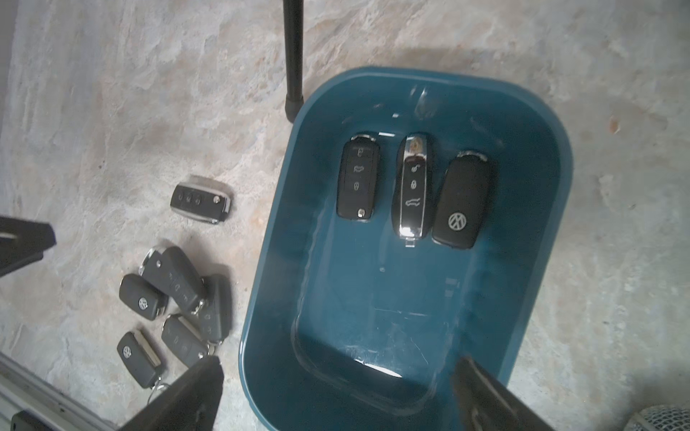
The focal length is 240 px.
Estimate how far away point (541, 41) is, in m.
0.187
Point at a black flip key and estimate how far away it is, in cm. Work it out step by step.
Pixel: (140, 295)
Edges: (131, 309), (150, 284)
Size in pixels = √((150 − 131)² + (309 − 284)²) = 31 px
True size ≈ 3.7 cm
Distance from the camera = focal length × true size ÷ size in pixels = 240 × 3.7 ÷ 31 = 28.6 cm
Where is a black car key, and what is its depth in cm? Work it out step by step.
Pixel: (358, 174)
Edges: (353, 219), (362, 134)
Size in pixels = √((362 − 353)² + (219 − 134)²) = 85 px
True size ≈ 7.0 cm
Distance from the camera = focal length × true size ÷ size in pixels = 240 × 7.0 ÷ 85 = 19.8 cm
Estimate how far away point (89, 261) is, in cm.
34.2
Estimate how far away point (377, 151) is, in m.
0.203
